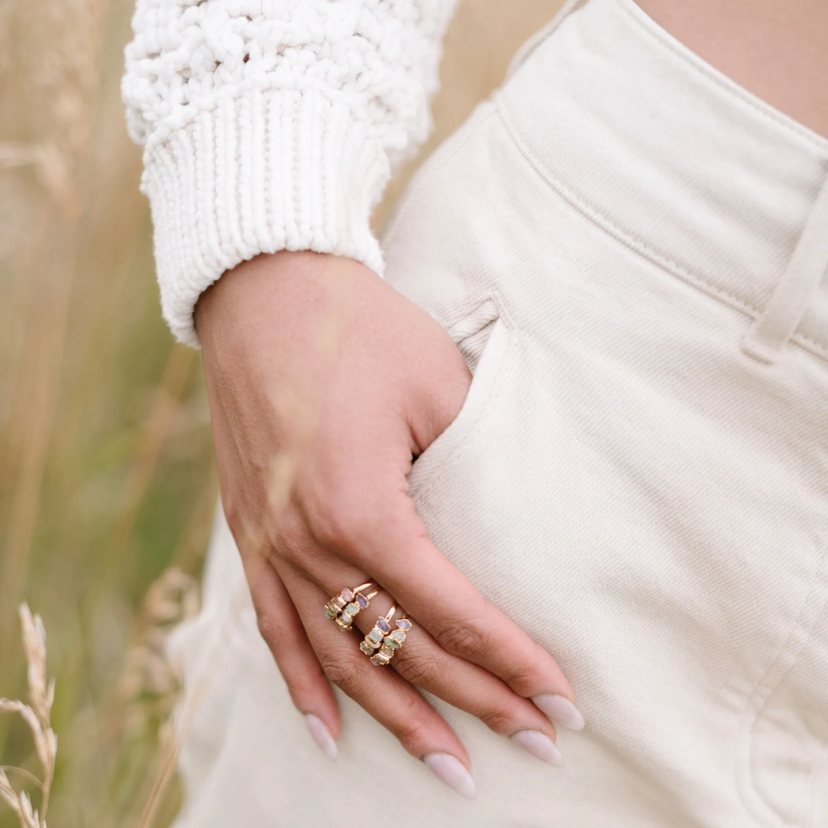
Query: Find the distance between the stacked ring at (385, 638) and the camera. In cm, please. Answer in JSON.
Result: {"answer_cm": 38.2}
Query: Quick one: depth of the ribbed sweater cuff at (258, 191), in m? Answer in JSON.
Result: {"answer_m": 0.384}
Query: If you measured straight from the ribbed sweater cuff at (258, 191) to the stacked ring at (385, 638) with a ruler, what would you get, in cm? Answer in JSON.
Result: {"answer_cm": 14.3}
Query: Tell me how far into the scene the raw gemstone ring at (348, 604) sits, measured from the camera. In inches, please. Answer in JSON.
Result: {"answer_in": 15.1}
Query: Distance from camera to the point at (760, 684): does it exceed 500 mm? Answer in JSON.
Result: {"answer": false}
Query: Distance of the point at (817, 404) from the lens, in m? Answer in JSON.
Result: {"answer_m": 0.358}
